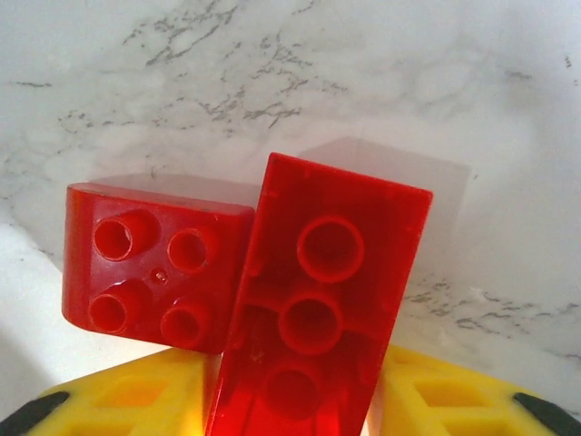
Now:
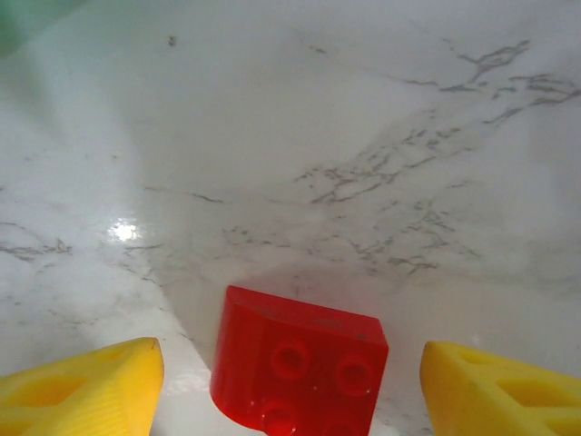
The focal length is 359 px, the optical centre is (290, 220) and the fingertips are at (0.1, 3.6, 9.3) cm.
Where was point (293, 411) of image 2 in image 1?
[128, 298]
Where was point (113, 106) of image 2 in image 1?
out of view
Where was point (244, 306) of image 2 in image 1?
[74, 186]
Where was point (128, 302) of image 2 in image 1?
out of view
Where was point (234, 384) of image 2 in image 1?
[71, 281]
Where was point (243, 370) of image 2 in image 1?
[78, 262]
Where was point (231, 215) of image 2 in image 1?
[64, 99]
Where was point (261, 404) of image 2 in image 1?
[95, 295]
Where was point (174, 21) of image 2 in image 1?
out of view
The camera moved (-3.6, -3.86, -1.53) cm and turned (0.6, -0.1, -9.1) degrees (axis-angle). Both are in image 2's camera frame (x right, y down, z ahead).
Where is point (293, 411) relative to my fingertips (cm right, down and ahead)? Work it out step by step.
Match in image 1: (128, 298)
Lens distortion: small
Without the rotation = (128, 298) rotated by (-0.6, 0.1, 9.1) degrees = (118, 275)
Parallax in x = 118 - 293 = -175 px
Pixels from centre = 118 - 290 = -172 px
Depth = (focal length × move right - pixels from centre × move ahead) / parallax = (359 × (-3.6) - (-172) × (-1.53)) / (-175) = (-1292.4 - 263.16) / (-175) = -1555.56 / (-175) = 8.9 cm
Right of the camera = (x - centre x) × depth / focal length = (293 - 290) × 8.9 / 359 = 0.1 cm
Down from the camera = (y - centre y) × depth / focal length = (411 - 220) × 8.9 / 359 = 4.7 cm
From the fingertips = (right, down, depth) - fingertips = (0.1, 4.7, 8.9) - (0.1, 3.6, 9.3) = (0.0, 1.1, -0.4) cm
Would closing now pinch that exact spot? yes
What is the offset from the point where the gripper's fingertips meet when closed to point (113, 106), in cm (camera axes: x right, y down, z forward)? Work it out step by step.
Match in image 1: out of view, so can't triangulate
Depth by eye ≈ 11.0 cm
Right of the camera = (x - centre x) × depth / focal length = (113 - 290) × 11.0 / 359 = -5.4 cm
Down from the camera = (y - centre y) × depth / focal length = (106 - 220) × 11.0 / 359 = -3.5 cm
From the fingertips = (right, down, depth) - fingertips = (-5.4, -3.5, 11.0) - (0.1, 3.6, 9.3) = (-5.5, -7.1, 1.7) cm
Would closing now pinch that exact spot? no
